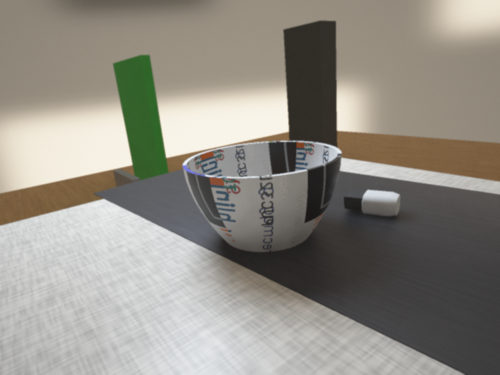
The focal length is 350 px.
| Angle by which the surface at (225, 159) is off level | 81° |
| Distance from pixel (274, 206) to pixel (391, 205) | 12.8 cm |
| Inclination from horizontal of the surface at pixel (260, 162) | 76° |
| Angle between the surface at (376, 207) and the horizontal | 89° |
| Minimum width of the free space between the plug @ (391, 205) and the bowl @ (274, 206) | 2.9 cm |
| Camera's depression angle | 17° |
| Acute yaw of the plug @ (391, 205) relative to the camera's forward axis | 57° |
